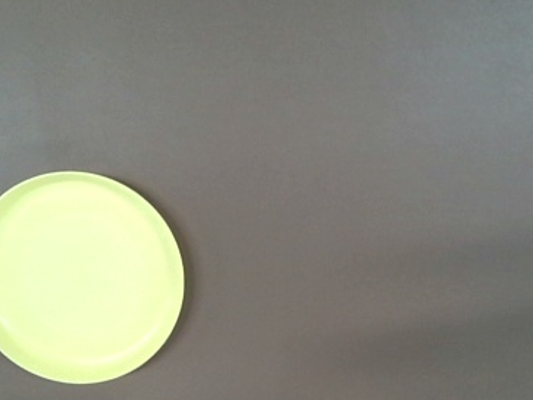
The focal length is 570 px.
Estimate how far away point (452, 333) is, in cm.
52.3
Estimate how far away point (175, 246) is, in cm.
48.6
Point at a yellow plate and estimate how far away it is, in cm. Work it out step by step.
Position in the image: (74, 268)
Endpoints: (74, 172), (74, 383)
Size in the image = 383 − 172 = 211 px
True size ≈ 18.6 cm
Distance = focal length × true size / size in the image = 570 × 18.6 / 211 = 50.2 cm
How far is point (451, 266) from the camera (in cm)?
51.0
